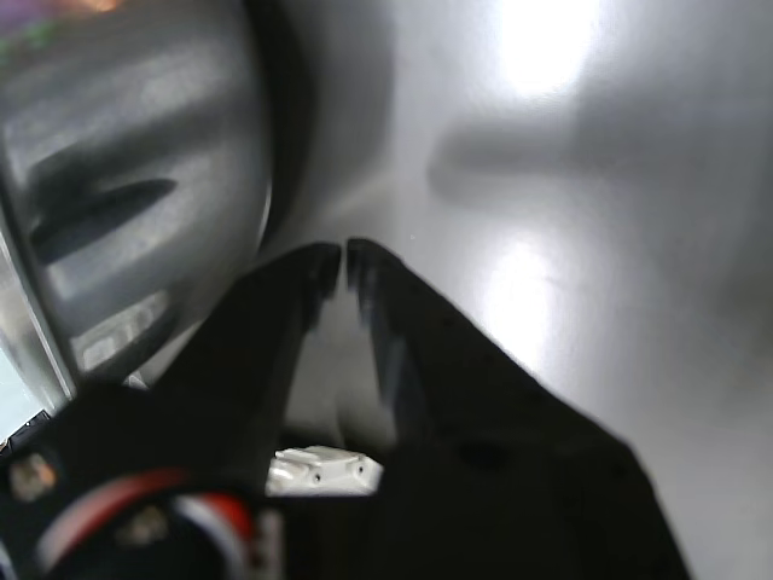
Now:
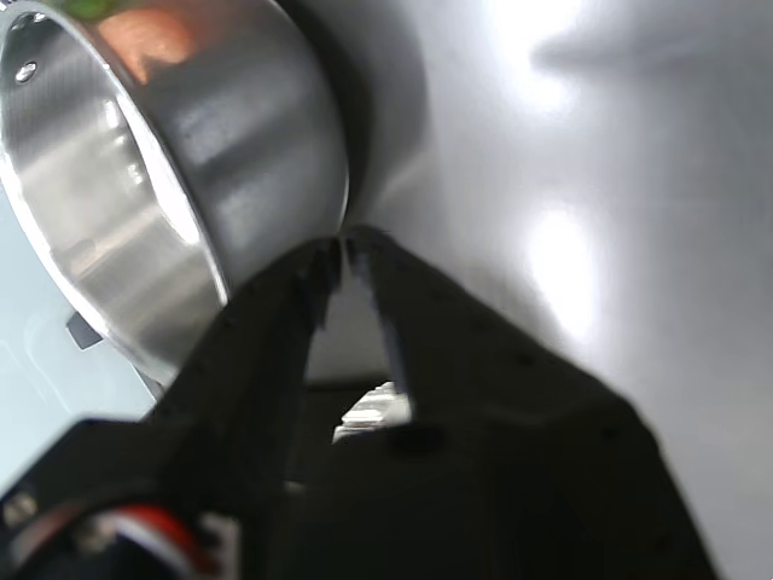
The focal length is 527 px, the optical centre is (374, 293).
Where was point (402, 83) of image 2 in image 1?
[363, 81]
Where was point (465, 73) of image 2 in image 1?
[449, 77]
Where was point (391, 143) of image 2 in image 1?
[339, 157]
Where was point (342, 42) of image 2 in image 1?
[296, 18]
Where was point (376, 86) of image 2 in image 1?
[329, 80]
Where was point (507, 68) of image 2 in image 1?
[509, 79]
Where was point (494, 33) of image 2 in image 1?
[499, 28]
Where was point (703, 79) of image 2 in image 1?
out of view
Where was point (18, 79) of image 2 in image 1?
out of view
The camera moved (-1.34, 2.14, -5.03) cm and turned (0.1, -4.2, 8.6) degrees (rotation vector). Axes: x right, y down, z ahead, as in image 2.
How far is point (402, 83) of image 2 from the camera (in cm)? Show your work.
Match in image 1: (363, 81)
Lens distortion: too large to triangulate
Depth by eye: about 19.6 cm
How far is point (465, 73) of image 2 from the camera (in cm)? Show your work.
Match in image 1: (449, 77)
Lens distortion: too large to triangulate
Depth by eye: about 17.9 cm
